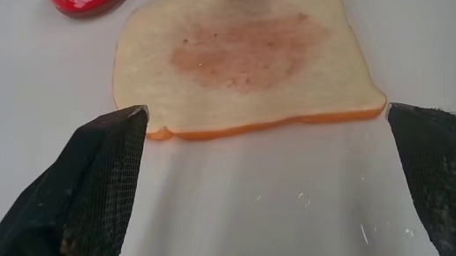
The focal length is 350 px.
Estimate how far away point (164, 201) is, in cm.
16.0
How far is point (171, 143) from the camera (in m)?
0.18
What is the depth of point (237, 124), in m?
0.17
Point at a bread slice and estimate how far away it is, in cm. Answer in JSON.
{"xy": [232, 56], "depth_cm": 18.7}
